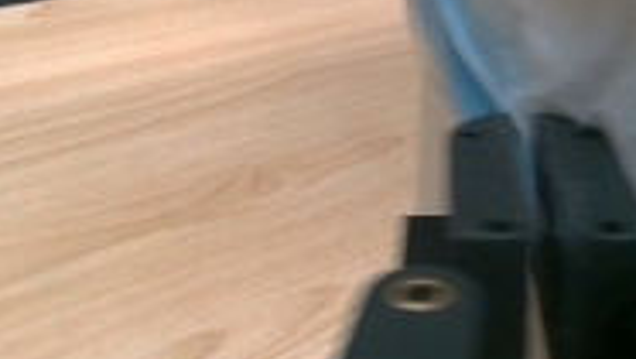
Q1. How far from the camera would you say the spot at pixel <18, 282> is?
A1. About 24.7cm

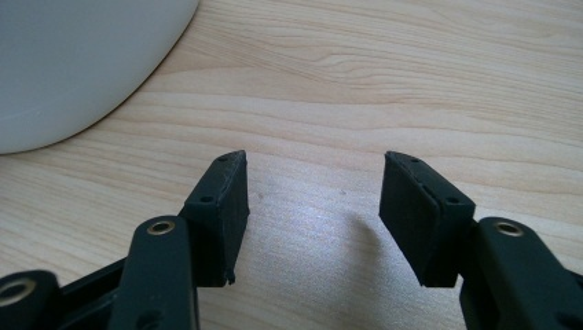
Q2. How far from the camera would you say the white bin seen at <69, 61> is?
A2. About 11.2cm

